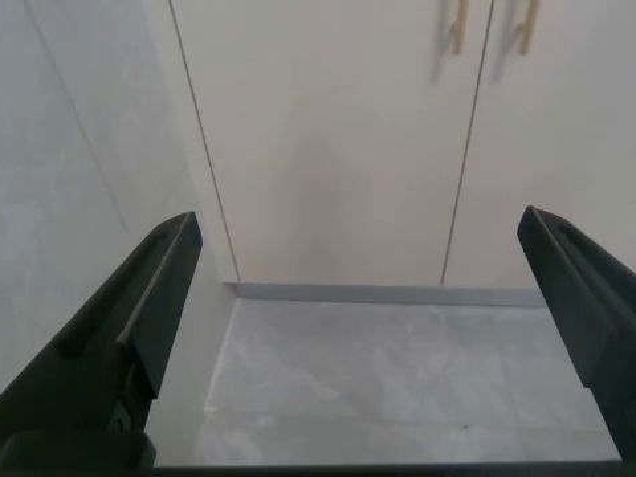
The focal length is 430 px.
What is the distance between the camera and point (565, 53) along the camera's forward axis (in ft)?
1.705

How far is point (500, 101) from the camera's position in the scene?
0.567 metres

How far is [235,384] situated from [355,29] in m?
0.632

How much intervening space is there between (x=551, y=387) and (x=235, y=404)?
57.9 centimetres

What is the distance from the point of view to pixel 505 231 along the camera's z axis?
71.5 centimetres

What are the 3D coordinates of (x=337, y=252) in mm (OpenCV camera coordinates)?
(33, 25, 773)

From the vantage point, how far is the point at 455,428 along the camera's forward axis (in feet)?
2.380

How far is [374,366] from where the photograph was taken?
0.816 meters

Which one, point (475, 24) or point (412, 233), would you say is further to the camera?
point (412, 233)

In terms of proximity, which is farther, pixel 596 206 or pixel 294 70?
pixel 596 206

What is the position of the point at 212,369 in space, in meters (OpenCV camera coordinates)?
(-0.199, 0.246, 0.813)

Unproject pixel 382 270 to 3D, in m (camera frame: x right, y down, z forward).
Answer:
(0.118, 0.060, 0.797)

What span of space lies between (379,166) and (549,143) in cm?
24.2

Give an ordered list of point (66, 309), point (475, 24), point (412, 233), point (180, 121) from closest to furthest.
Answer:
point (66, 309) → point (475, 24) → point (180, 121) → point (412, 233)

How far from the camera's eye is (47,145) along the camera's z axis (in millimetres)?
395

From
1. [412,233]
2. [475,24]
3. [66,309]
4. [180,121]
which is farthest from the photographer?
[412,233]

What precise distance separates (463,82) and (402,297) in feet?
1.572

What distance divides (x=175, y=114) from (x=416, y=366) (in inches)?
23.75

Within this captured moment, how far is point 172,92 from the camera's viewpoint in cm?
58.8

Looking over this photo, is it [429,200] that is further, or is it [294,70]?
[429,200]

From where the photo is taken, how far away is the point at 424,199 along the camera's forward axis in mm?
683

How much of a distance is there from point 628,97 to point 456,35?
250 mm

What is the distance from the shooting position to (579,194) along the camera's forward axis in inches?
25.71
